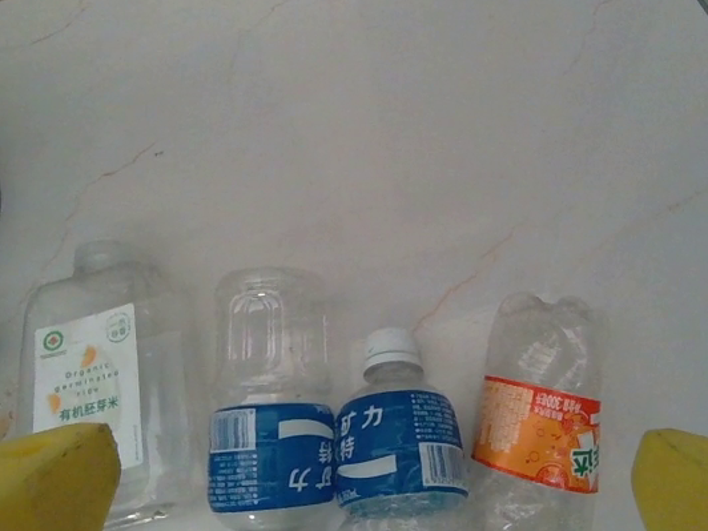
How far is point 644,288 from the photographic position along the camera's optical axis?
0.298 m

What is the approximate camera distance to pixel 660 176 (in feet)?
1.050

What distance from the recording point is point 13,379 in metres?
0.340

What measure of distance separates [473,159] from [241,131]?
17.0 centimetres

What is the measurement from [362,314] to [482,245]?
8.6 cm

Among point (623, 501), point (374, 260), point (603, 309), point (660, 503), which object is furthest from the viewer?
point (374, 260)

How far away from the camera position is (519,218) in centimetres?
32.6

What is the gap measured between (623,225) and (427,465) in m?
0.193

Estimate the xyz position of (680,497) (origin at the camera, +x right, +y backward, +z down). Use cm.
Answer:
(5.1, -8.0, 3.6)

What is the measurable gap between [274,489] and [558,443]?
128mm

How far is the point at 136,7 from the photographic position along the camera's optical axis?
1.493 feet

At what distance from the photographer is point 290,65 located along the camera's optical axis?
0.403 metres

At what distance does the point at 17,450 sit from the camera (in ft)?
0.264

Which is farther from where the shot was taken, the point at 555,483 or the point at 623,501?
the point at 623,501

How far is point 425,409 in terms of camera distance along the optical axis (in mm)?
244

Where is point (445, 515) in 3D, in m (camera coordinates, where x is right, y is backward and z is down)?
(0.040, -0.228, 0.110)

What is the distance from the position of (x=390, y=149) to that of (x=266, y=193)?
0.091m

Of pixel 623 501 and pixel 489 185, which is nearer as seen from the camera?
pixel 623 501

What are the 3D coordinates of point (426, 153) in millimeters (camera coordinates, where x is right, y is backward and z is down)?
(49, -355, -76)

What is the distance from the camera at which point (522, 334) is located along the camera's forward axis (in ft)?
0.819

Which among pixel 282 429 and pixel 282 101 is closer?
pixel 282 429

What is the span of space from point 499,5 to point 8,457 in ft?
1.367

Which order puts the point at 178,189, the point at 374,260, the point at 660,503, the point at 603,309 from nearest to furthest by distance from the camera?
the point at 660,503
the point at 603,309
the point at 374,260
the point at 178,189
